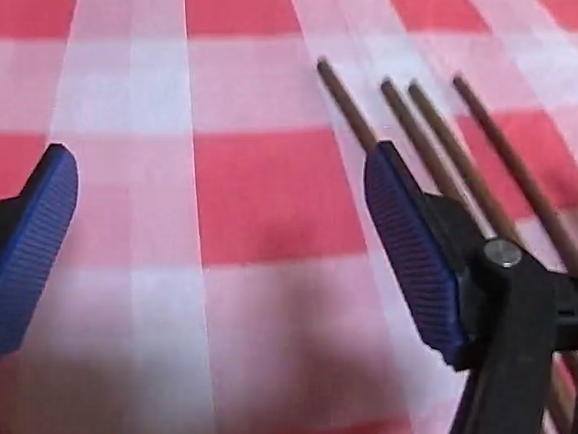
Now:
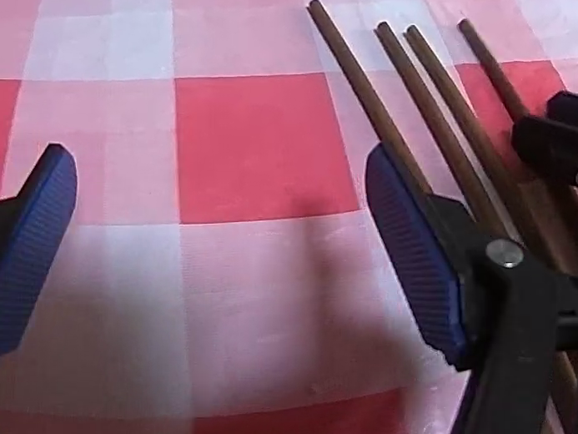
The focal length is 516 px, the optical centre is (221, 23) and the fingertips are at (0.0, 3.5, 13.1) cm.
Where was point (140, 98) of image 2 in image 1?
[160, 153]
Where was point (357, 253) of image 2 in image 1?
[361, 292]
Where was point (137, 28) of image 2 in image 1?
[155, 86]
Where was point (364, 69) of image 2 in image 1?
[369, 123]
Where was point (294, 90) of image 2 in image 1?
[304, 144]
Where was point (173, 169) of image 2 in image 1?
[193, 219]
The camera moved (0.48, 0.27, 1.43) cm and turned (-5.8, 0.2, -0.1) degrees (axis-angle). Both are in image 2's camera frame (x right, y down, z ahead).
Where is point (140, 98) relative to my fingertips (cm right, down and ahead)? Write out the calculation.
Same point in image 1: (160, 153)
Lens distortion: small
Without the rotation = (160, 153) rotated by (5.8, -0.2, 0.1) degrees = (159, 99)
Parallax in x = 159 - 140 = 19 px
Pixels from centre = 159 - 221 = -62 px
Depth = (focal length * move right - pixels from centre * move ahead) / parallax = (516 * 0.48 - (-62) * 1.43) / 19 = (247.68 - (-88.66)) / 19 = 336.34 / 19 = 17.7 cm
Right of the camera = (x - centre x) * depth / focal length = (140 - 221) * 17.7 / 516 = -2.8 cm
Down from the camera = (y - centre y) * depth / focal length = (98 - 23) * 17.7 / 516 = 2.6 cm
Offset = (right, down, depth) - fingertips = (-2.8, 2.6, 17.7) - (0.0, 3.5, 13.1) = (-2.8, -0.9, 4.6) cm
Between the fingers? no
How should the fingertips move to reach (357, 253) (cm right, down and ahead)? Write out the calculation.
Same point in image 1: (361, 292)
Lens distortion: too large to triangulate
Depth by eye ~ 13.8 cm
Right of the camera ~ 4.0 cm
Down from the camera ~ 6.8 cm
Offset = (right, down, depth) - fingertips = (4.0, 6.8, 13.8) - (0.0, 3.5, 13.1) = (4.0, 3.3, 0.7) cm
Between the fingers? no
